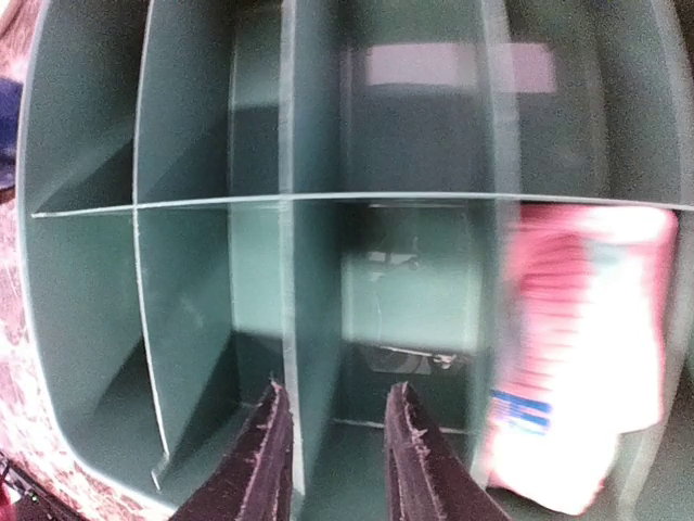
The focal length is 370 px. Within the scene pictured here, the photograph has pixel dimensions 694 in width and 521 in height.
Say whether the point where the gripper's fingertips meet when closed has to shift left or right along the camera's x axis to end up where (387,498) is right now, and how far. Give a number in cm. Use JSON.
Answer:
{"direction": "right", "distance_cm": 1.9}

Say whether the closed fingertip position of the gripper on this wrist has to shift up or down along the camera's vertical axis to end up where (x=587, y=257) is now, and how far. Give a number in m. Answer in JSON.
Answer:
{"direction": "up", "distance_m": 0.031}

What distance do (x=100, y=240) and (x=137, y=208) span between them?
0.061 m

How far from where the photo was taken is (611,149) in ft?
0.425

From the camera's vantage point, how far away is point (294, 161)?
0.101 meters

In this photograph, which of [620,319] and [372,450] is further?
[372,450]

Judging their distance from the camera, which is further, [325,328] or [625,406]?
[325,328]

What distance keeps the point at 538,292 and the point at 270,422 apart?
8.6 cm

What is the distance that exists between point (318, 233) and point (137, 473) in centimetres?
12.7

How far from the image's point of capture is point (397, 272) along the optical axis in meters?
0.164

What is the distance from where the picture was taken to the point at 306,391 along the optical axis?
0.117 meters

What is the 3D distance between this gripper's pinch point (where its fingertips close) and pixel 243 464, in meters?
0.035

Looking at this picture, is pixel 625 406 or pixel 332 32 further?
pixel 332 32

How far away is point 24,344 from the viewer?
26.2 cm

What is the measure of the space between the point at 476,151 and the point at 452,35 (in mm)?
57

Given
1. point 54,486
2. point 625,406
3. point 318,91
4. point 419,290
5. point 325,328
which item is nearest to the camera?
point 625,406

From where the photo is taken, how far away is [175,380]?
138 millimetres

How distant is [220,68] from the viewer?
0.159 metres

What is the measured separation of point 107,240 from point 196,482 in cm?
12.1

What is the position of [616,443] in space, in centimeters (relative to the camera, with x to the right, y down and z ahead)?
(9.3, 6.0, 8.9)

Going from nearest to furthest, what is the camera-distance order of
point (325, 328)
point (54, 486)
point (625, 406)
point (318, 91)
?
point (625, 406) < point (318, 91) < point (325, 328) < point (54, 486)

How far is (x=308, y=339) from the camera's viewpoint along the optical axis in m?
0.119

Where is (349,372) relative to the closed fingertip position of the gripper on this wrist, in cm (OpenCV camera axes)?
(0.5, 2.4, 9.5)

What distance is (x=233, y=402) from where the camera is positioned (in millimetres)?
184

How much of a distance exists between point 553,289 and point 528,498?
2.91 inches

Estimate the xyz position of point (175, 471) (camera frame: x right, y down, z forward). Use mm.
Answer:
(-68, 89, 130)

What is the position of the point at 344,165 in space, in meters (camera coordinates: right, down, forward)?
(0.004, -0.043, 0.161)
